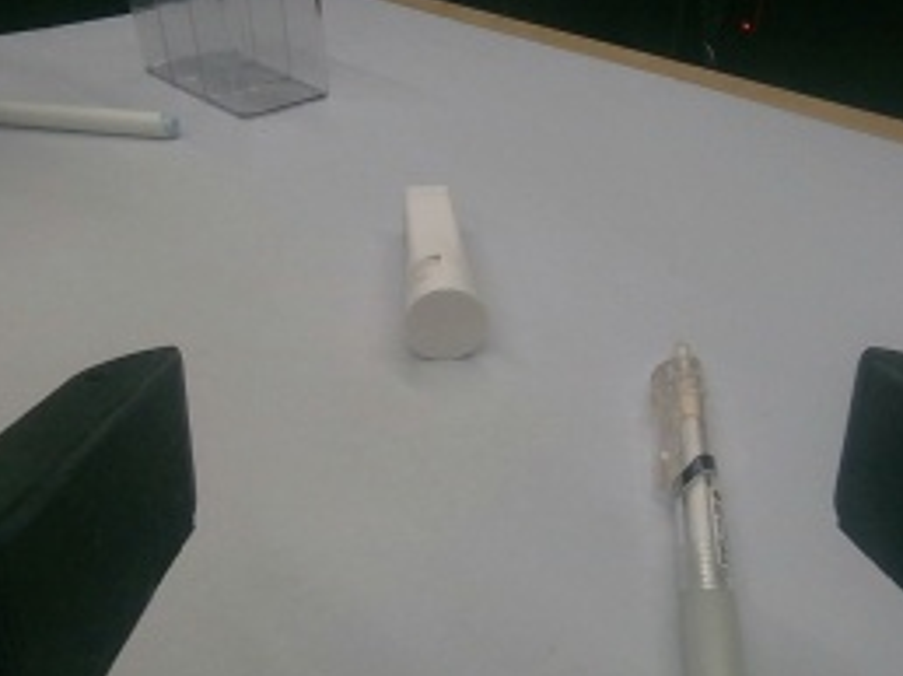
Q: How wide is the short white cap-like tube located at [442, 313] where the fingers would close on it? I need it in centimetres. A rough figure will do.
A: Around 2 centimetres, I'd say.
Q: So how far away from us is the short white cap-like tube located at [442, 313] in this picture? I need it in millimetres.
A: Somewhere near 235 millimetres.
